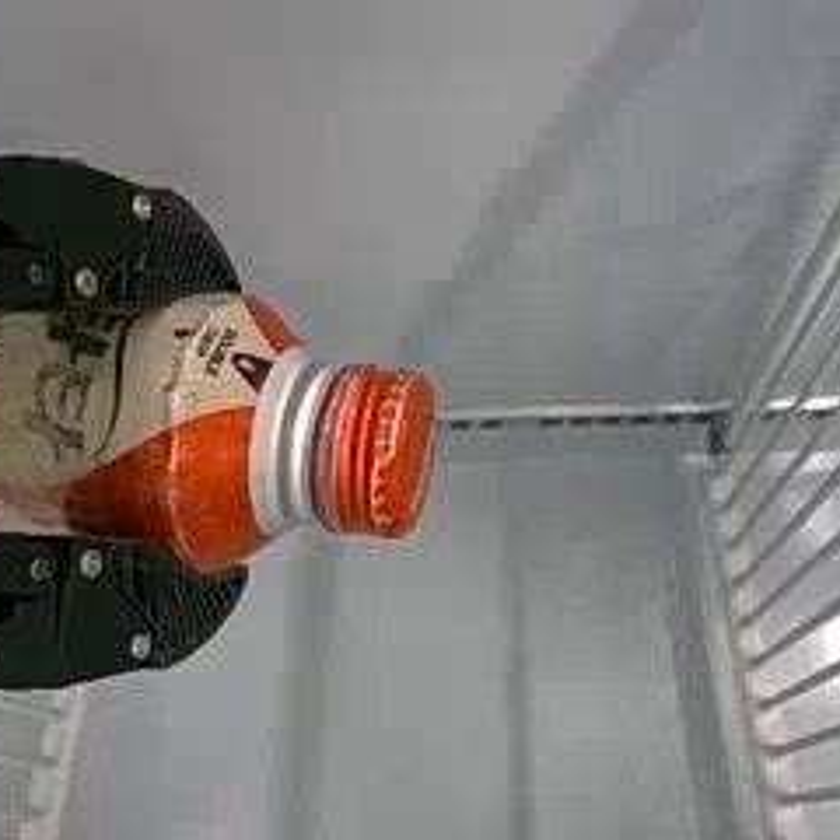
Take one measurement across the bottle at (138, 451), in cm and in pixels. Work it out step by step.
Physical span ≈ 4.1 cm
Opposite edges: (138, 316), (138, 537)
Apparent span = 537 - 316 = 221 px
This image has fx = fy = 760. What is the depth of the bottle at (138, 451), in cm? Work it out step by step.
Depth = focal length * physical span / apparent span = 760 * 4.1 / 221 = 14.1 cm
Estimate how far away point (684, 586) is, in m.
0.350
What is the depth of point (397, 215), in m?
0.239
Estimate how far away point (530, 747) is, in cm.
32.1
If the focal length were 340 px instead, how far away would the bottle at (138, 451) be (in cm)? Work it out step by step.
Depth = focal length * physical span / apparent span = 340 * 4.1 / 221 = 6.3 cm
